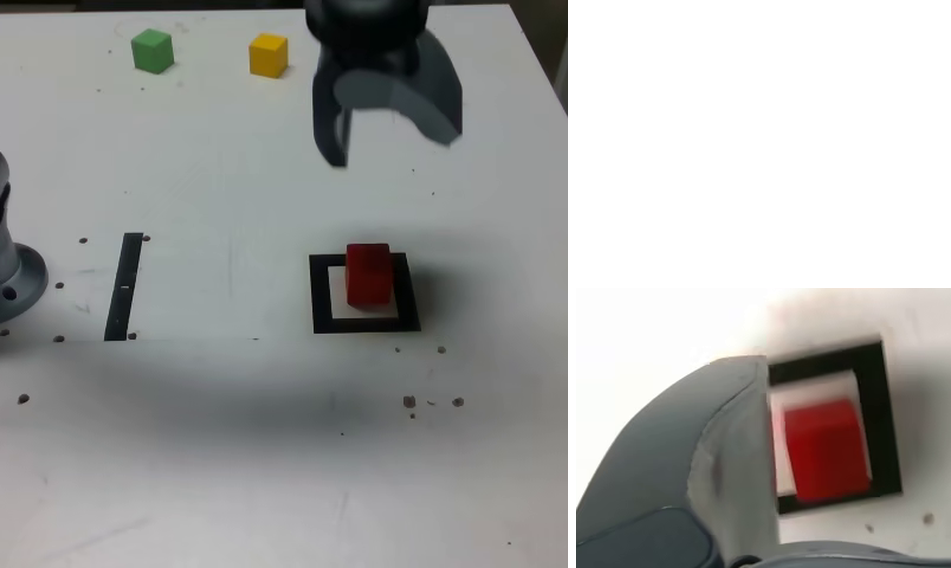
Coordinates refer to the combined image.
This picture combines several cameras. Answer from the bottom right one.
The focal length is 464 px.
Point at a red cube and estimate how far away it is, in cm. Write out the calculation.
Pixel: (824, 450)
Endpoints: (817, 403), (835, 497)
Apparent size = √((835 − 817)² + (497 − 403)²) = 96 px
Physical size ≈ 5.4 cm
Depth = focal length × physical size ÷ apparent size = 464 × 5.4 ÷ 96 = 26.1 cm
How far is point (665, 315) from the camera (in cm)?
25.6
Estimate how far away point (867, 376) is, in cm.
26.6
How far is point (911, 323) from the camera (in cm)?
25.5
